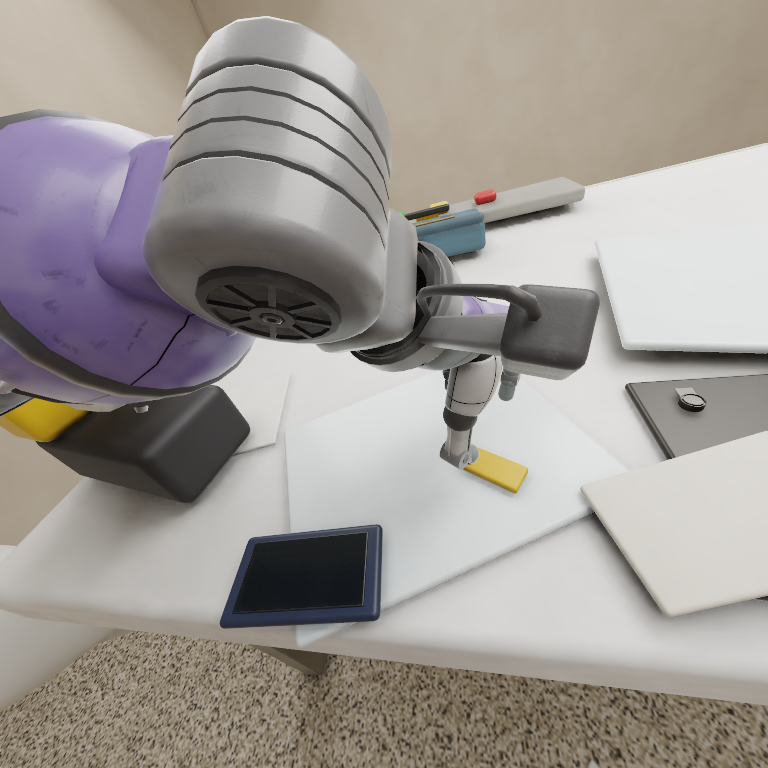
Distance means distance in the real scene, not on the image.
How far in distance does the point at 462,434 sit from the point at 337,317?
0.14 meters

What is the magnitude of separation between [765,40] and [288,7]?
3.37 metres

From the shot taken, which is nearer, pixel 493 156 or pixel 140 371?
pixel 140 371

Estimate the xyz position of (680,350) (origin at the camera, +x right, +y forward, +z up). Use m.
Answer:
(0.315, 0.334, 0.036)

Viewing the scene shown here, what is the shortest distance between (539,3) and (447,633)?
358.3 cm

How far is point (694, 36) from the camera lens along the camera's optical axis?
2.19 metres

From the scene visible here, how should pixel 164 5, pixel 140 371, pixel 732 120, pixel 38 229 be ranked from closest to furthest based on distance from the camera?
pixel 38 229 < pixel 140 371 < pixel 164 5 < pixel 732 120

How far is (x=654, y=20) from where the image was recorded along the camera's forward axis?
7.111ft

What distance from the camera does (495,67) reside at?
2407 mm

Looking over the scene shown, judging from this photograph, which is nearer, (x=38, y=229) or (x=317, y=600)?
(x=38, y=229)

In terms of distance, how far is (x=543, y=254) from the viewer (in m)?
0.66

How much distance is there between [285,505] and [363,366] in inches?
9.49

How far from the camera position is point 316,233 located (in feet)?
0.23

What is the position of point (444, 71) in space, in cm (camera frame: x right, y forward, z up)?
(47.2, 245.6, 243.8)

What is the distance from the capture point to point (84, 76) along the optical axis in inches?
62.84

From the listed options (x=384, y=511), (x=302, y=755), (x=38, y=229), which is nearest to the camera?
(x=38, y=229)

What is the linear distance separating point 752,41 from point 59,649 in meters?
4.62

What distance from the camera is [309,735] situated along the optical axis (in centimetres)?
74.3

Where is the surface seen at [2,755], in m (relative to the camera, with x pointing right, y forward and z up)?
(-1.045, 0.862, -1.017)

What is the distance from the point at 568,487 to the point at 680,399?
145mm

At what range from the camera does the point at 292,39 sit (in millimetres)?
79

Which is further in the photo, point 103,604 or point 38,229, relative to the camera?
point 103,604

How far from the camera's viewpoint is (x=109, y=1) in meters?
1.77
